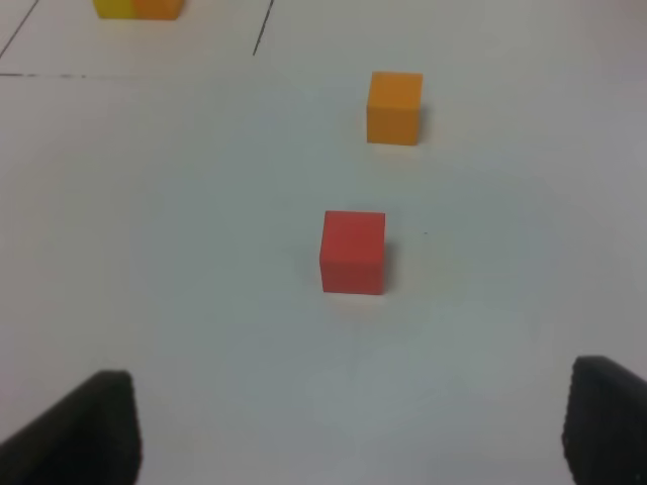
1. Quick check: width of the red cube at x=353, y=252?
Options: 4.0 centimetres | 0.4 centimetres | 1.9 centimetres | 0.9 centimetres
4.0 centimetres
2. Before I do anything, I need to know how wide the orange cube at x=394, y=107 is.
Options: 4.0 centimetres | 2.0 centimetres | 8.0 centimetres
4.0 centimetres
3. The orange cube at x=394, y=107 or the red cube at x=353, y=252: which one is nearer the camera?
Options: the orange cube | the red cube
the red cube
